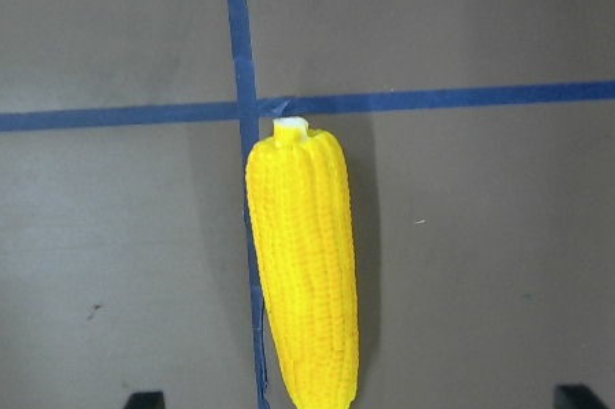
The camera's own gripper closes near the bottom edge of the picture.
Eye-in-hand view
depth at the corn at [307, 283] - 12.2 inches
fingertip-to-corn at [307, 283] lateral offset - 0.5 inches left
